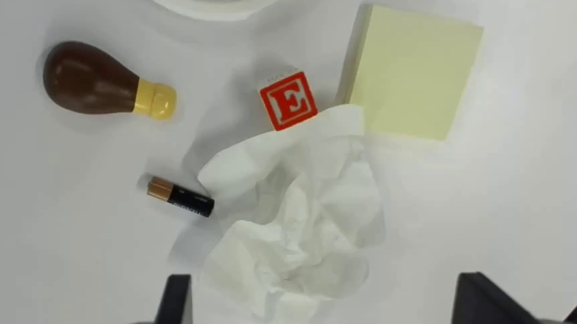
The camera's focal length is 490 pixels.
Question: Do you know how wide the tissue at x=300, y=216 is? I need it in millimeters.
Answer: About 124 mm

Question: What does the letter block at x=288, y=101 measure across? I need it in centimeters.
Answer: About 3.0 cm

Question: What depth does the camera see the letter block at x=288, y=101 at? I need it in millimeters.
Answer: About 306 mm

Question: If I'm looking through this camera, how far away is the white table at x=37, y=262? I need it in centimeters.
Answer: About 37.1 cm

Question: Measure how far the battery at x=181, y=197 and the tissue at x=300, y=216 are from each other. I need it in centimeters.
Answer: About 9.0 cm

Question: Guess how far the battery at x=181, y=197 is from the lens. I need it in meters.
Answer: About 0.343 m

